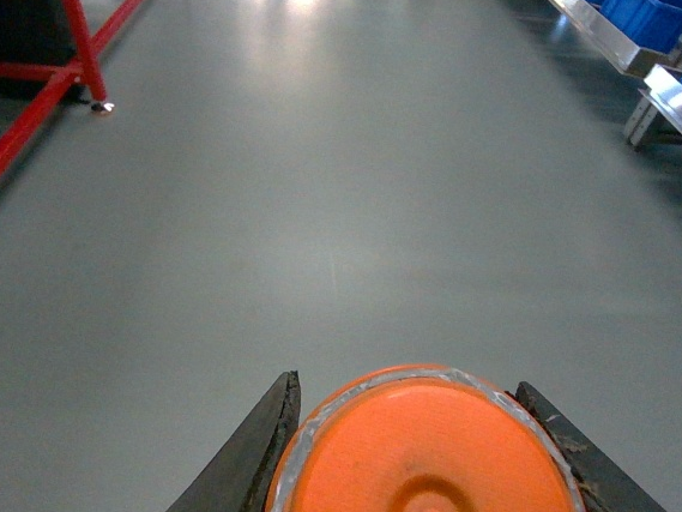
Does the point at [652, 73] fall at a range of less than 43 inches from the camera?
Nope
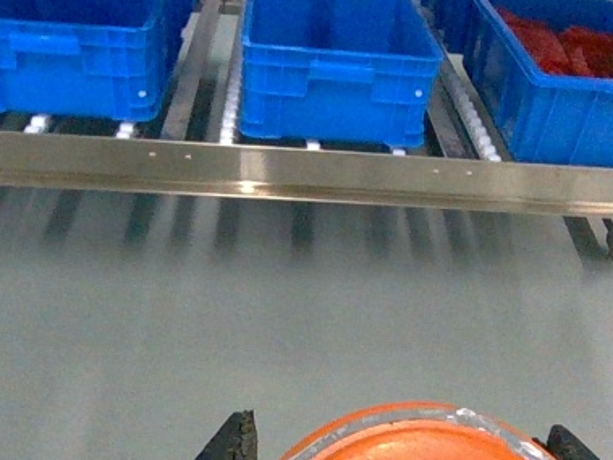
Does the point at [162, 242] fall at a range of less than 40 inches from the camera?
Nope
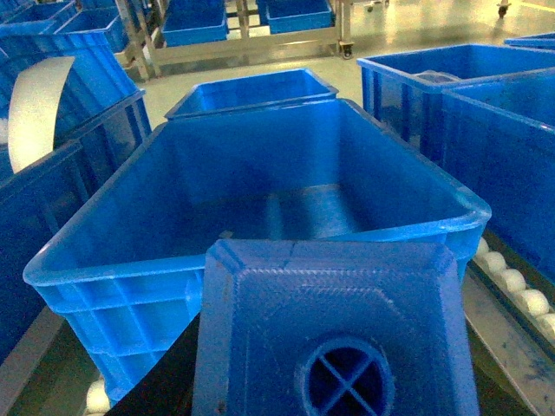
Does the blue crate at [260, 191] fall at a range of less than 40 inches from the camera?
Yep
